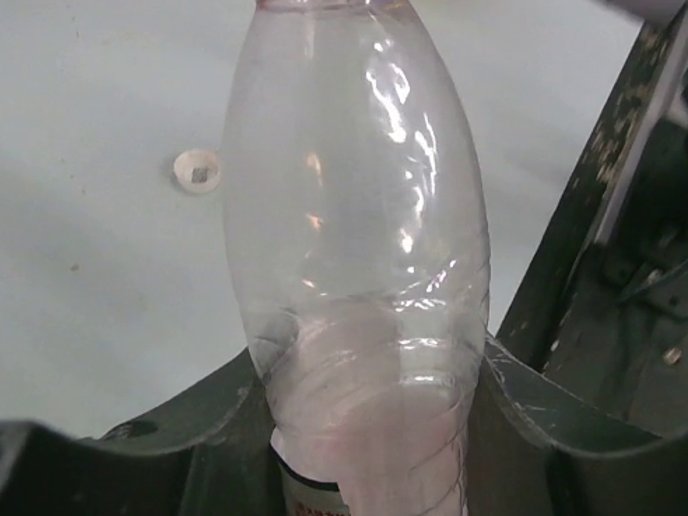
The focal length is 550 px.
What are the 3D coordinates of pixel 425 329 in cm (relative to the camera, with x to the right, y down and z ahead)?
(1.4, 1.2, 9.2)

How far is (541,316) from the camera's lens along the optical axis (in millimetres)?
367

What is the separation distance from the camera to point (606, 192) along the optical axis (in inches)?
17.13

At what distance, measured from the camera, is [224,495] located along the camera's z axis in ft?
0.254

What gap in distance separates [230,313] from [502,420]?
274mm

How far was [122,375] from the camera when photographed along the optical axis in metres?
0.319

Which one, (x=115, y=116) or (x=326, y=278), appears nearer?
(x=326, y=278)

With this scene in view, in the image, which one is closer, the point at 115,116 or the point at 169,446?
the point at 169,446

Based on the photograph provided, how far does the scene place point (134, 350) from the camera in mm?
327

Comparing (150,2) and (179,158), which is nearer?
(179,158)

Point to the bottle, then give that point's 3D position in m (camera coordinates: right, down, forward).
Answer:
[357, 178], at (0.002, -0.013, 0.092)

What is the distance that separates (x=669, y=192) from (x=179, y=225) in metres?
0.351

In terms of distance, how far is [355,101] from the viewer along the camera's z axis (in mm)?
93

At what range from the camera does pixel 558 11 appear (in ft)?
1.785

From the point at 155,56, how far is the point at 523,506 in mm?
458

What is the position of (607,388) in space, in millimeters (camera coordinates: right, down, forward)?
(170, 84, 337)

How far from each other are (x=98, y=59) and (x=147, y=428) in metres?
0.435

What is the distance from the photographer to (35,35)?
447 mm
